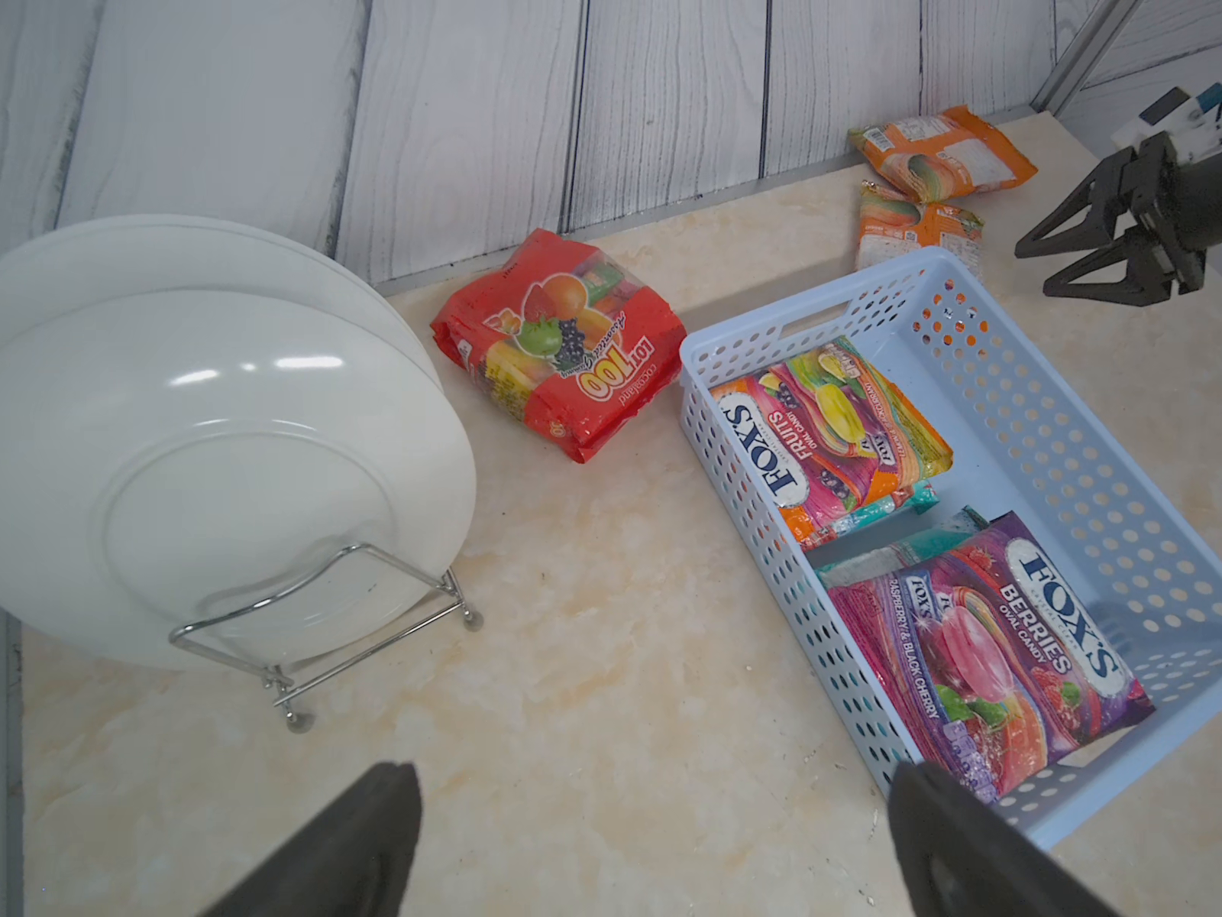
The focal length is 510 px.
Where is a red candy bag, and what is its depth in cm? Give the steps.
Pixel: (568, 338)
Endpoints: (498, 271), (638, 410)
Size in pixels = sqrt((638 - 498)**2 + (410 - 271)**2) = 197 px
Actual size ~ 15.1 cm
Depth = focal length * actual size / size in pixels = 510 * 15.1 / 197 = 39.1 cm
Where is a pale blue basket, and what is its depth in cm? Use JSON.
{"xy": [1042, 463], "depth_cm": 39.6}
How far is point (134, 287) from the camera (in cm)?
19.1
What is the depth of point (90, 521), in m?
0.196
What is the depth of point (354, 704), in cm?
32.5
